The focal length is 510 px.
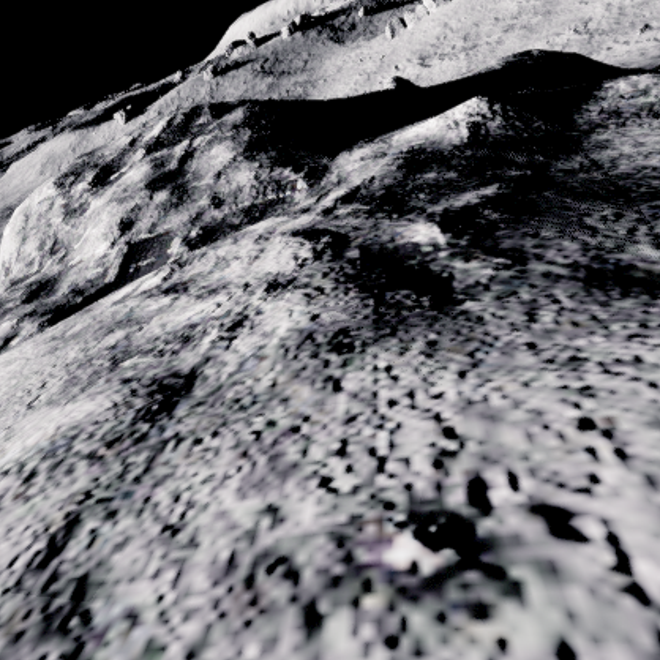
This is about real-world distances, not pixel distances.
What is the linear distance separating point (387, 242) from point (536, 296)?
2.39 ft

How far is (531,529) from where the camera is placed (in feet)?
2.34

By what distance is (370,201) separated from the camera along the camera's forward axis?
8.81 feet

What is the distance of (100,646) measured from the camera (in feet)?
2.37

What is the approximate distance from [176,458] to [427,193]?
1.94 metres

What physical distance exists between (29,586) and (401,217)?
1973mm

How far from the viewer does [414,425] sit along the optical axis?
3.35 feet

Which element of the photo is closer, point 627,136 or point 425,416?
point 425,416

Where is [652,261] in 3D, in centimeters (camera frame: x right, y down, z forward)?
(87, -18, 147)

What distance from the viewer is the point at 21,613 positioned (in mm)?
834

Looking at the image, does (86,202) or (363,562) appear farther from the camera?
(86,202)

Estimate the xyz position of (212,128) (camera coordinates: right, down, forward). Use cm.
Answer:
(-132, -218, 576)

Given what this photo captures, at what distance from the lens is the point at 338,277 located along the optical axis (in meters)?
1.87

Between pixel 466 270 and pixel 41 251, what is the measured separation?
17.4 ft

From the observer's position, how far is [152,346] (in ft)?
6.24

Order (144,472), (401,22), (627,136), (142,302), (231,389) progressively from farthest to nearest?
(401,22) → (627,136) → (142,302) → (231,389) → (144,472)

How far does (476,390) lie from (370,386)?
9.7 inches

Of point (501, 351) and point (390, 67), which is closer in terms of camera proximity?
point (501, 351)

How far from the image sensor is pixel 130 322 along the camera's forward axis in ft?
7.56

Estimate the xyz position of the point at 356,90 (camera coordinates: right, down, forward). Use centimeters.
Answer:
(296, -2983, 6826)

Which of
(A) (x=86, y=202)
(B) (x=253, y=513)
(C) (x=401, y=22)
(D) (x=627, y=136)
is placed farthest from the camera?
(C) (x=401, y=22)

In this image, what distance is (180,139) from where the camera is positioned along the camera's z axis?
581 cm

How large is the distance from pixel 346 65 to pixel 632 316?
92859 mm
